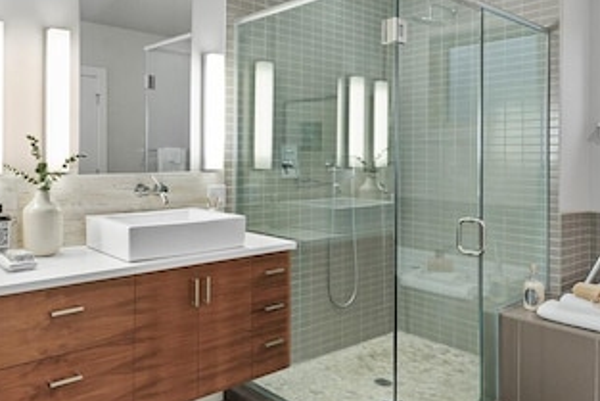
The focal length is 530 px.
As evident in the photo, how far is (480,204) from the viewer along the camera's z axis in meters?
2.83

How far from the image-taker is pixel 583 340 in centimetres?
276

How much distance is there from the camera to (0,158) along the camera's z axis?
1.90m

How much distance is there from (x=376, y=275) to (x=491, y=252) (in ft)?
2.08

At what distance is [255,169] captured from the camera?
2.88 m

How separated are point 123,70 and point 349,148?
45.7 inches

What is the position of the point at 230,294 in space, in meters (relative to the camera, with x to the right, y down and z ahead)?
(-0.30, 0.37, 2.22)

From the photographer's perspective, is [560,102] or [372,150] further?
[560,102]

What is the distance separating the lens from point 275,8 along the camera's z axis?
8.90 ft

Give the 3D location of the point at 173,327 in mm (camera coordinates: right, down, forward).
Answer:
(-489, 466, 2025)

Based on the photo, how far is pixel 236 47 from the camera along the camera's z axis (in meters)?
2.79

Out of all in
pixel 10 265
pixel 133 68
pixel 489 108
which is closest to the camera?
pixel 10 265

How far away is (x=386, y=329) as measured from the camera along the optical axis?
2599 mm

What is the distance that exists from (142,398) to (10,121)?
1165 mm

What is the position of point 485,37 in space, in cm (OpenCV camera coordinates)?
(90, -83, 279)

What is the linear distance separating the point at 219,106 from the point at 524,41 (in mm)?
1680

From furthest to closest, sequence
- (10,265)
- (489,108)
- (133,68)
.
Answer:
(489,108), (133,68), (10,265)

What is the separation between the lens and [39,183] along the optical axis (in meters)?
1.99

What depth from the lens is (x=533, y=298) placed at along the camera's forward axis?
310cm

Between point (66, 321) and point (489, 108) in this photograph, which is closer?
point (66, 321)

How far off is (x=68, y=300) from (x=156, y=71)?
1221mm

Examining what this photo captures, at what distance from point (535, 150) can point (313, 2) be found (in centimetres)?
150

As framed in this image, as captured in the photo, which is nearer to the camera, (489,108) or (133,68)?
(133,68)
